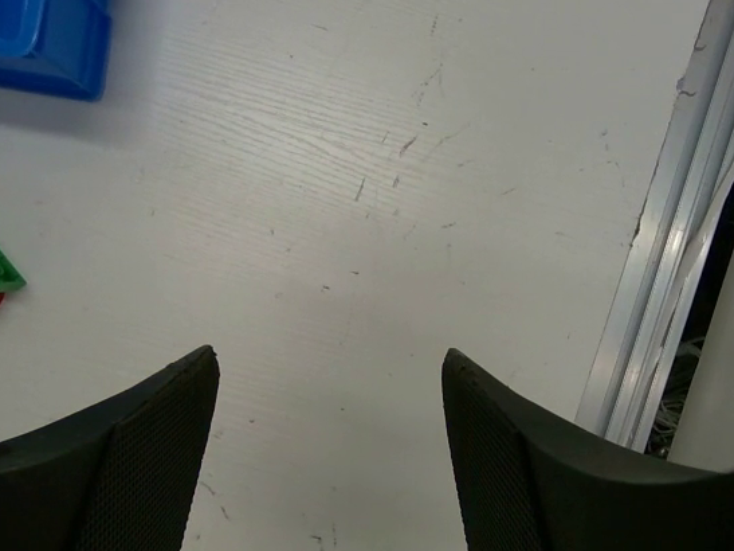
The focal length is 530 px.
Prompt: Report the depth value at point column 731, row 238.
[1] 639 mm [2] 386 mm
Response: 2

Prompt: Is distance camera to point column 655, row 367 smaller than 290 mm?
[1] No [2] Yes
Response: 1

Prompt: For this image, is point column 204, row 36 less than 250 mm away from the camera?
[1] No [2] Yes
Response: 1

